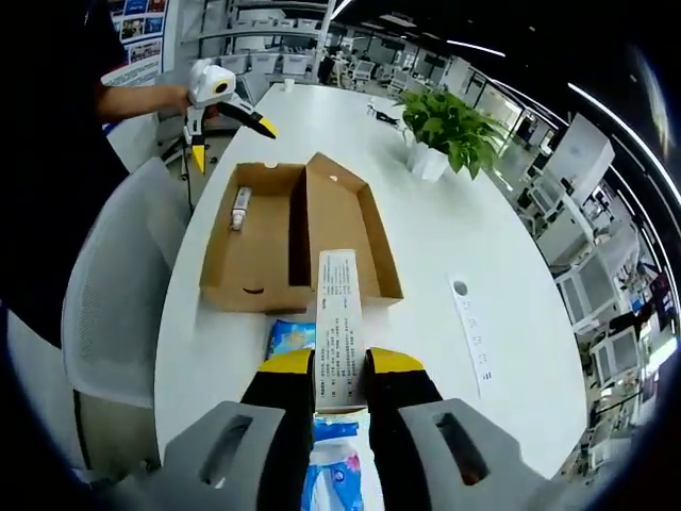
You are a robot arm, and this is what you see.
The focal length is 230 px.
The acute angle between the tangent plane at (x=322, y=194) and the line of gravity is 59°.
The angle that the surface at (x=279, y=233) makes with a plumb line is 90°.
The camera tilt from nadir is 38°.
